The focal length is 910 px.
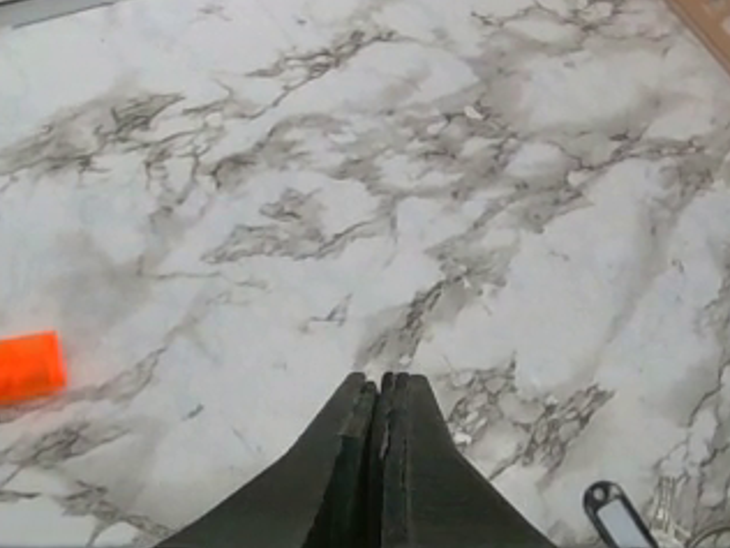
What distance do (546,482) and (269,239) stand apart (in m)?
0.18

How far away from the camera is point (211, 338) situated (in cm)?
42.8

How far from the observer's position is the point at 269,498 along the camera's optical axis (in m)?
0.09

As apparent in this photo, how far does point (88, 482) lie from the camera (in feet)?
1.26

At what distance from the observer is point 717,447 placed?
0.47 metres

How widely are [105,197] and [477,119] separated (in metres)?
0.22

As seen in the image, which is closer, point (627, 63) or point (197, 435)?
point (197, 435)

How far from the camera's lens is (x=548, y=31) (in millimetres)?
595

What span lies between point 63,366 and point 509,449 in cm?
21.0

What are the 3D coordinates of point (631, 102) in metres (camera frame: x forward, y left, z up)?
(0.583, -0.175, 0.112)

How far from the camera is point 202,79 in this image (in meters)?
0.50

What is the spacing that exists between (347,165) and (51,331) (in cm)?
18.2

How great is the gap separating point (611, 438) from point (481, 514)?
0.39 metres

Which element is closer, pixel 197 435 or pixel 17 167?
pixel 197 435

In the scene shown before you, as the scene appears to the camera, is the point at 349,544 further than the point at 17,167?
No

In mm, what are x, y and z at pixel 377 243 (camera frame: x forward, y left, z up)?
(478, -7, 16)

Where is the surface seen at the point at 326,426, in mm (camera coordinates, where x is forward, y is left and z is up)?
(115, 5, -19)

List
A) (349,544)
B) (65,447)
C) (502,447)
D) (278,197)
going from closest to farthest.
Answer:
1. (349,544)
2. (65,447)
3. (502,447)
4. (278,197)

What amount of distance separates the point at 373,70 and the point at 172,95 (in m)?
0.12

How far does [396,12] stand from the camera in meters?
0.57

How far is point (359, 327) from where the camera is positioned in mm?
451

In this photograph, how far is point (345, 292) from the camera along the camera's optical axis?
0.46 meters

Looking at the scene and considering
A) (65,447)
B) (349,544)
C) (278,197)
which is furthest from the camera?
(278,197)
